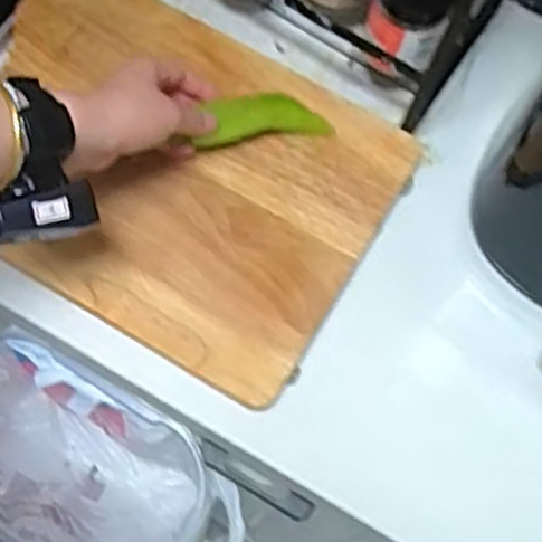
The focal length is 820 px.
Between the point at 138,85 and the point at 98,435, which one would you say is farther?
the point at 98,435

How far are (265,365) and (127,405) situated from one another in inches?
5.84

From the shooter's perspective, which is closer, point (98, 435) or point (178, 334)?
point (178, 334)

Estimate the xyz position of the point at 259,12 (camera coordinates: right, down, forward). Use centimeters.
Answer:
(-1.1, -24.1, 77.6)

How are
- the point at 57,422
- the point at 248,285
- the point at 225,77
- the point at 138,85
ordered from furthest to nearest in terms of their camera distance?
the point at 57,422
the point at 225,77
the point at 248,285
the point at 138,85

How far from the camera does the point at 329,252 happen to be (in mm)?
678

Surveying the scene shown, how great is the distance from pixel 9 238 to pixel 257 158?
0.254m

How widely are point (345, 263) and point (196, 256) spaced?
0.122 metres

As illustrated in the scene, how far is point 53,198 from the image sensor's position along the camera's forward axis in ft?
1.703

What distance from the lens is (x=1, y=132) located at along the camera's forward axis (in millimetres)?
477

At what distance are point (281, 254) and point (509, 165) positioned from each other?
0.646 ft

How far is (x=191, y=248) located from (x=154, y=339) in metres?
0.080

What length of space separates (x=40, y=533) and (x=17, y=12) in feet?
1.522

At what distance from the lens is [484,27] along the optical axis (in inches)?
31.27

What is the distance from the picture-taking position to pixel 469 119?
76.4 cm

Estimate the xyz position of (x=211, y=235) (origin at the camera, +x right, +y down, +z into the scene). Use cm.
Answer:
(-4.9, -2.9, 67.2)

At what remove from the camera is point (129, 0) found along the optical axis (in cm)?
74.2

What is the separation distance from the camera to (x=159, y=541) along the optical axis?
0.737 meters

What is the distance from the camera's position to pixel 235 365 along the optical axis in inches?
25.06

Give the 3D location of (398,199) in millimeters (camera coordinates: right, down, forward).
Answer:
(111, -62, 728)

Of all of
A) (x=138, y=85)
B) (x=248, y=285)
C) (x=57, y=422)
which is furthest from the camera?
(x=57, y=422)

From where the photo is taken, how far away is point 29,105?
1.646 ft
